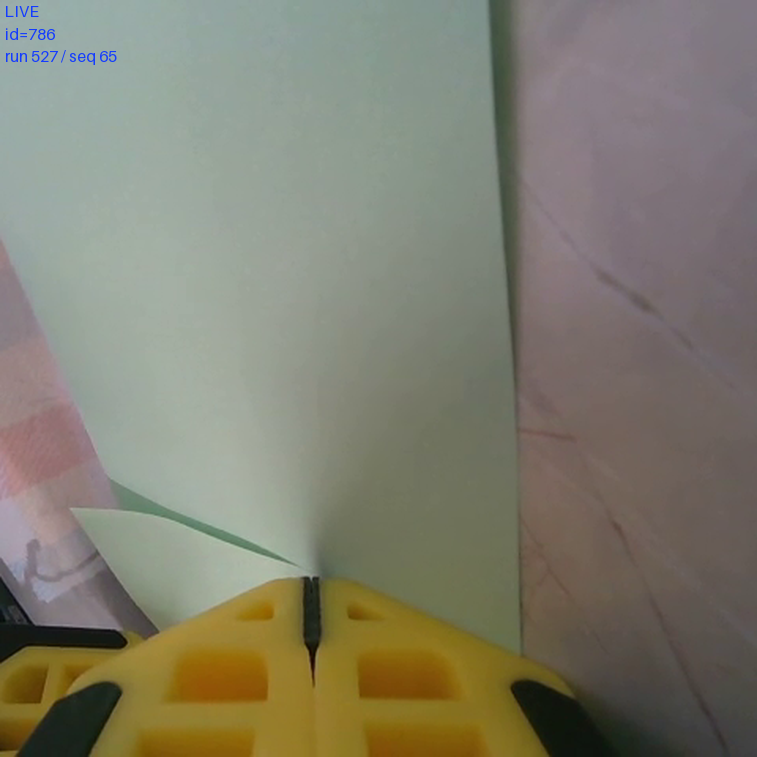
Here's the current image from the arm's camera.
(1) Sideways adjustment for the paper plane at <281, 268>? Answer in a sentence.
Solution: To be in line with the paper plane at <281, 268>, the fingertips should slide 0.004 m left.
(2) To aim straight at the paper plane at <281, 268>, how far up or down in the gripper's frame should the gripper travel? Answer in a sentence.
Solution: Measured in the wrist cam image, the paper plane at <281, 268>'s vertical distance from the end effector's aim line is 0.052 m up.
